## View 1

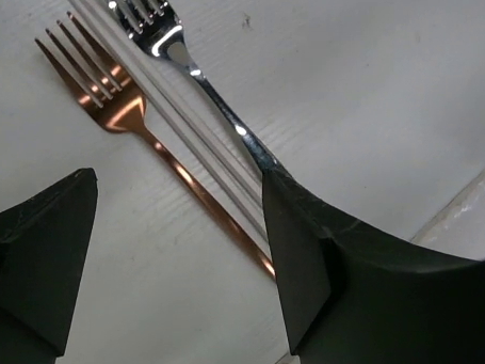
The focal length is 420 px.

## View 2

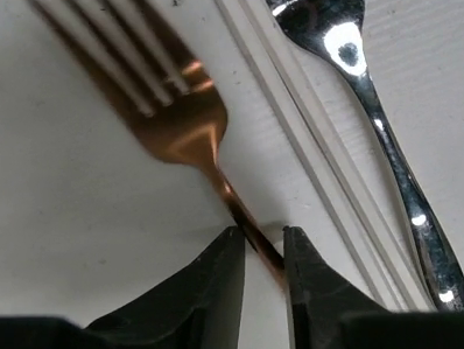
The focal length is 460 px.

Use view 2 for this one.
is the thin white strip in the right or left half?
right
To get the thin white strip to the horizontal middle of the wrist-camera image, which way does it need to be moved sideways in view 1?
right
